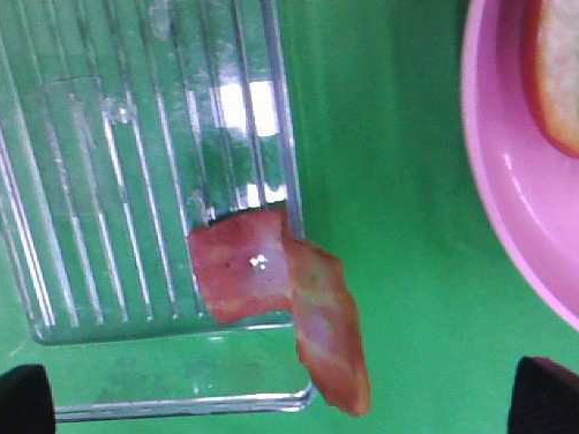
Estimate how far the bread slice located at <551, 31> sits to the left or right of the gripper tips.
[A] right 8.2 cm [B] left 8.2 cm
A
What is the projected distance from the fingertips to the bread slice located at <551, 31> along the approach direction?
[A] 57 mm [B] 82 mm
B
